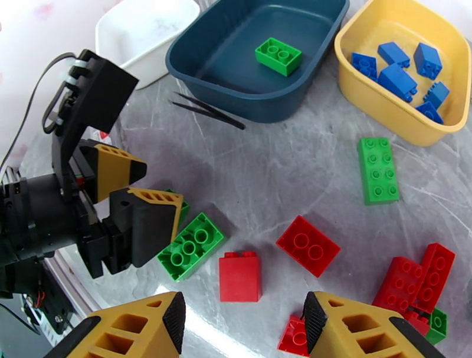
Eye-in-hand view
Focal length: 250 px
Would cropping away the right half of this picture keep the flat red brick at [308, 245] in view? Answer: No.
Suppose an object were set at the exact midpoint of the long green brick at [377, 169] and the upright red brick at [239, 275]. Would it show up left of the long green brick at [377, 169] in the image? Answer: Yes.
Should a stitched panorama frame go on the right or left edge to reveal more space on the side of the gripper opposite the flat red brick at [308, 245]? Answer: Left.
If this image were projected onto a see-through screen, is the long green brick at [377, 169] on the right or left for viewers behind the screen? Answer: Left.
